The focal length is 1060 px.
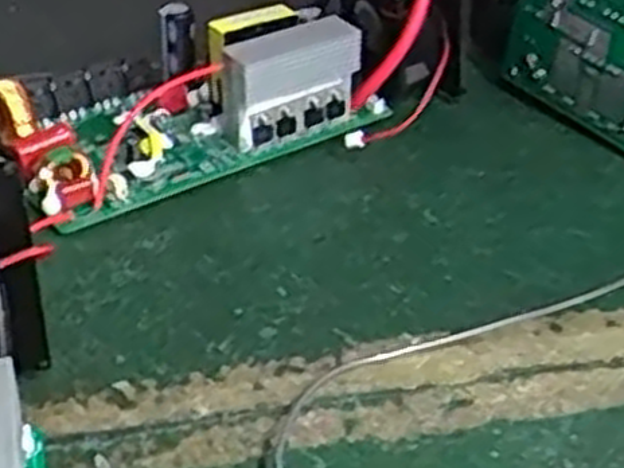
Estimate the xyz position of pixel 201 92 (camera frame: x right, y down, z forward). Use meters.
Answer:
(-0.058, -0.075, 0.556)

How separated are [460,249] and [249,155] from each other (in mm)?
117

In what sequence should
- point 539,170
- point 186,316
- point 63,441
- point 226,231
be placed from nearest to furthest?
point 63,441
point 186,316
point 226,231
point 539,170

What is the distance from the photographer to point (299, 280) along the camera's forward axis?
1.435 ft

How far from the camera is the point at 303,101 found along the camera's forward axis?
519 mm

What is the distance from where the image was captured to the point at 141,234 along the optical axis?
46.6cm

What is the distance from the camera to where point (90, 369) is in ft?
1.305

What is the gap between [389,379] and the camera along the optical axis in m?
0.392

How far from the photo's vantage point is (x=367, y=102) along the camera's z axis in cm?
55.0

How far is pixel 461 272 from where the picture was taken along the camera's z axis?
0.448 meters

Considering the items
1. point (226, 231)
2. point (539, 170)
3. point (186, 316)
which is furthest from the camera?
point (539, 170)

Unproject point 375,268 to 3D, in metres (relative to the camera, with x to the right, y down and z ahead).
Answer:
(0.027, 0.014, 0.447)

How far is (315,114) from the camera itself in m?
0.531

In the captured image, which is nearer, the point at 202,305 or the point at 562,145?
the point at 202,305

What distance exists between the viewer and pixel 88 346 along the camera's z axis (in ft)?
1.342

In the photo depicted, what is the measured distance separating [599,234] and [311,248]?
129 millimetres

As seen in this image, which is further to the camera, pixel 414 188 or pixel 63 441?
pixel 414 188

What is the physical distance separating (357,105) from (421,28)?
0.055 metres

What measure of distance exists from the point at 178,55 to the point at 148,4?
85.6 centimetres

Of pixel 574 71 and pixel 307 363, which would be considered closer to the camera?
pixel 307 363

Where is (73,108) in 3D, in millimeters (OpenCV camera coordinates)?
(-124, -65, 550)

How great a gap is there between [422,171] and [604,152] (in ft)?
0.302

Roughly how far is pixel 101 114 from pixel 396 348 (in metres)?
0.224
